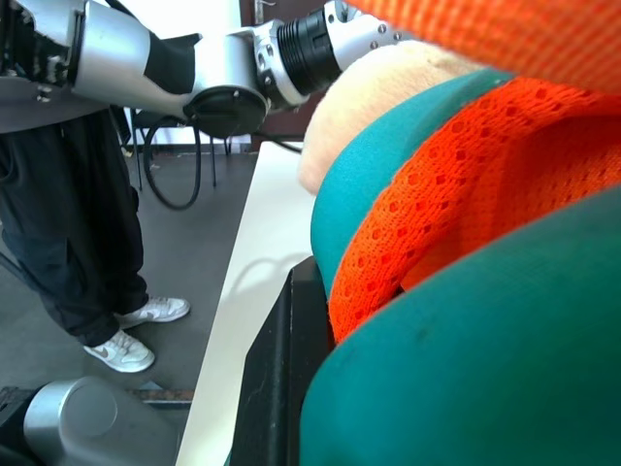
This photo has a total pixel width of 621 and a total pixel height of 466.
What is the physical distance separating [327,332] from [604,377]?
3.7cm

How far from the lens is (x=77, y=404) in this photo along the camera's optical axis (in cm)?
32.7

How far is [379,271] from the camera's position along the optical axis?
5.9 centimetres

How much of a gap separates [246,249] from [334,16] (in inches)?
10.34

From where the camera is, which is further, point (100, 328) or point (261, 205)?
point (100, 328)

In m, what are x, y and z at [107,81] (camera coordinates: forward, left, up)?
(0.263, 0.136, 0.104)

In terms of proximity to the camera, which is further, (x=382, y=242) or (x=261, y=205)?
(x=261, y=205)

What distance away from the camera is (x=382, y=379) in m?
0.052

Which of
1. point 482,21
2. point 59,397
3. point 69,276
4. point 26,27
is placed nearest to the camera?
point 482,21

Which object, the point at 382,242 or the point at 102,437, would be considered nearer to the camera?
the point at 382,242

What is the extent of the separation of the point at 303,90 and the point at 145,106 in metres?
0.122

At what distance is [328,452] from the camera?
5.5 cm

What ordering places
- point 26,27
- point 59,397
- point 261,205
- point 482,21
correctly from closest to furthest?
point 482,21
point 26,27
point 59,397
point 261,205

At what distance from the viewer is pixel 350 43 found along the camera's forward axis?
0.278 metres

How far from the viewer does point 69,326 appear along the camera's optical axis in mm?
965

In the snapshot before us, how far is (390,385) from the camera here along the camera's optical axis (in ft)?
0.168

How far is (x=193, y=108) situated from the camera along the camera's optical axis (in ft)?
0.980

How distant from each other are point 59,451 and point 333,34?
1.287 ft

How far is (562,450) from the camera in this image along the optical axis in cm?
4.5

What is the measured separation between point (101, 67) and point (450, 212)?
27.5 centimetres

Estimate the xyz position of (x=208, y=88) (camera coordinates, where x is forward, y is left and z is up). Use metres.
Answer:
(0.290, 0.073, 0.108)

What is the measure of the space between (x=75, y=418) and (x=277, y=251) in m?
0.243

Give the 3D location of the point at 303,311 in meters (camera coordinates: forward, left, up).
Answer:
(0.069, 0.000, -0.014)
